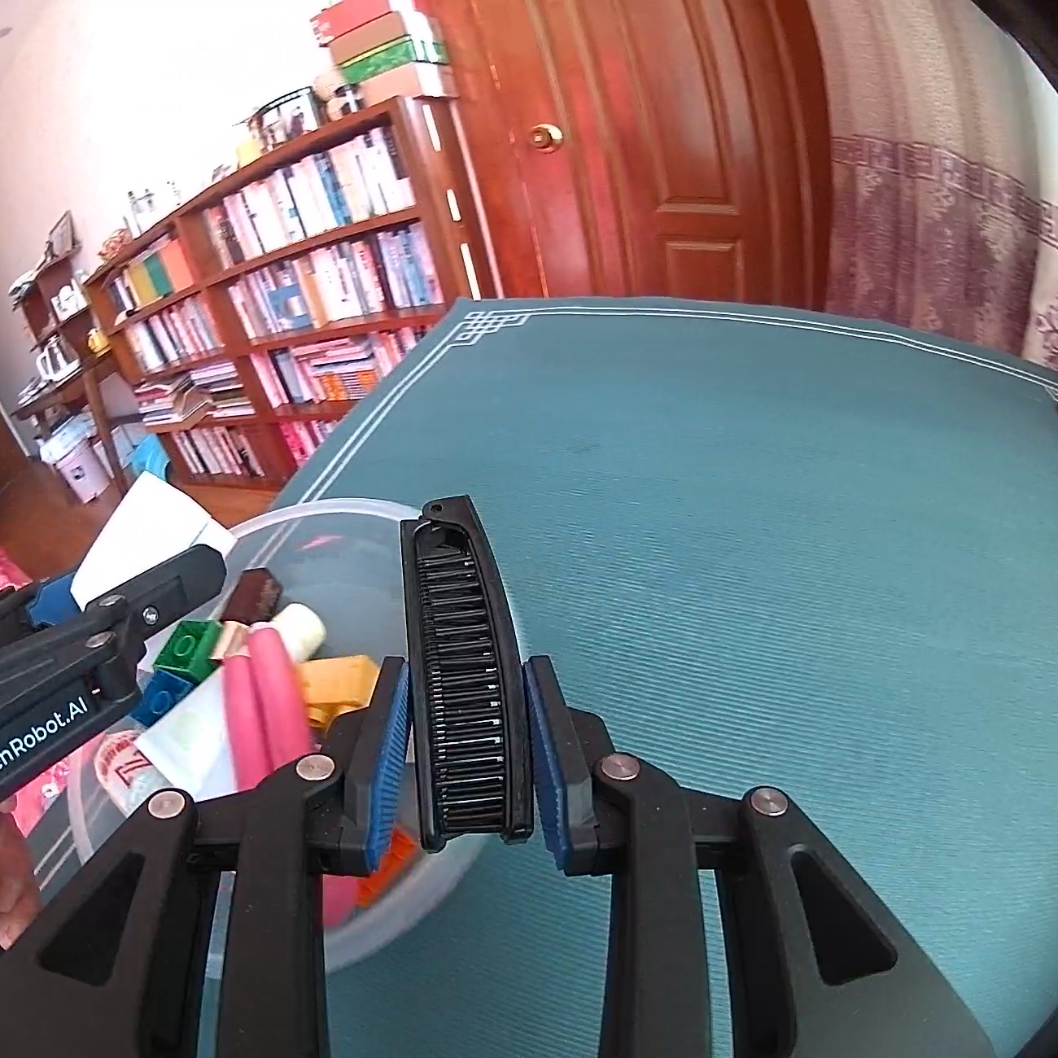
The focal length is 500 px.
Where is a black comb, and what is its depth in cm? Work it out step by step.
Location: (467, 681)
Opposite edges: (410, 676), (520, 668)
Size in the image = √((520 - 410)² + (676 - 668)²) = 110 px
True size ≈ 2.6 cm
Depth = focal length × true size / size in the image = 500 × 2.6 / 110 = 11.8 cm
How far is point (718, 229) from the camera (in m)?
0.809
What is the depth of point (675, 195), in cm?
79.4
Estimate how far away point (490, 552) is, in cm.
13.8
